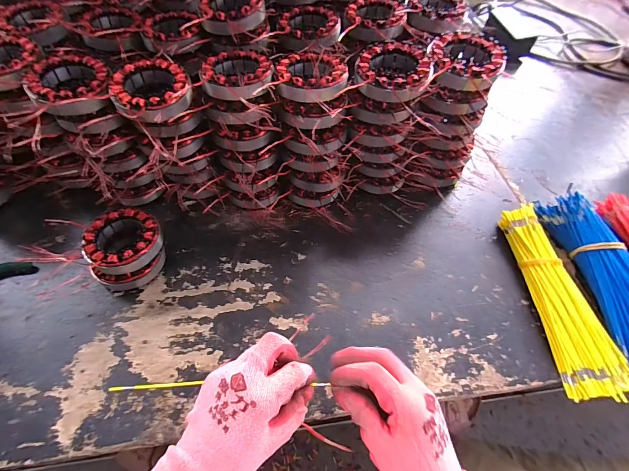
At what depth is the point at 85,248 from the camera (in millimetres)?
351

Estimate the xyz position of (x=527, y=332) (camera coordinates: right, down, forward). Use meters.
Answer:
(0.252, 0.115, 0.403)

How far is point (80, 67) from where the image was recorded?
0.355m

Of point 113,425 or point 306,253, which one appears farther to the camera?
point 306,253

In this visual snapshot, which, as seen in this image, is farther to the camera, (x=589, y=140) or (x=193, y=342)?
(x=589, y=140)

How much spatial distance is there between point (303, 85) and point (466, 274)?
0.319 meters

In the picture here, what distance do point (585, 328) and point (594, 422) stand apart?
28.04 inches

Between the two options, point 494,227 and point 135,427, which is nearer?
point 135,427

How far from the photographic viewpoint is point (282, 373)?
26.5cm

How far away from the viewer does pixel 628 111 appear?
686 mm

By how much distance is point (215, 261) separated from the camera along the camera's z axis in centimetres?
42.9

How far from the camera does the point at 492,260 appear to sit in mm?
457

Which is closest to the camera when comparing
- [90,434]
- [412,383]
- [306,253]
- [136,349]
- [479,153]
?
[412,383]

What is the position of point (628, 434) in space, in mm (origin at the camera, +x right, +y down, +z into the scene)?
(756, 483, 843)

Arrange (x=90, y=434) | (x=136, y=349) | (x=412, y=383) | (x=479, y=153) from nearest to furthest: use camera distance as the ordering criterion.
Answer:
(x=412, y=383) → (x=90, y=434) → (x=136, y=349) → (x=479, y=153)

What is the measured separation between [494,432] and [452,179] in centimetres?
69.9

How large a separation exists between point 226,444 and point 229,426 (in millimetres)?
12

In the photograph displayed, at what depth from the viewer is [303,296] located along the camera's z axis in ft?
1.343

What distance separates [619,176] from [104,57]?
826 millimetres

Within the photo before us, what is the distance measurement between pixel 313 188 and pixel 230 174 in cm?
12.0

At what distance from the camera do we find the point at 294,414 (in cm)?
27.5

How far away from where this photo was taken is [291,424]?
271 millimetres

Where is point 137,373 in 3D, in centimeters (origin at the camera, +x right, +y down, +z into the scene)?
(-19.6, 15.2, 33.9)
